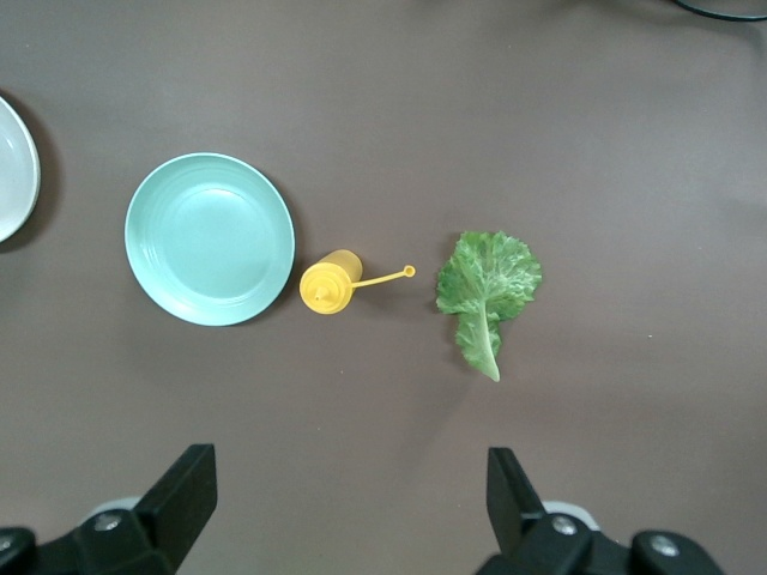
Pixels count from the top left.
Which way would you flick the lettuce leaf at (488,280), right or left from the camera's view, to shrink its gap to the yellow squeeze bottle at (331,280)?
left
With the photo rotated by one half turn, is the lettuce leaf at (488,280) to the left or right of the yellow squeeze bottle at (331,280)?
left
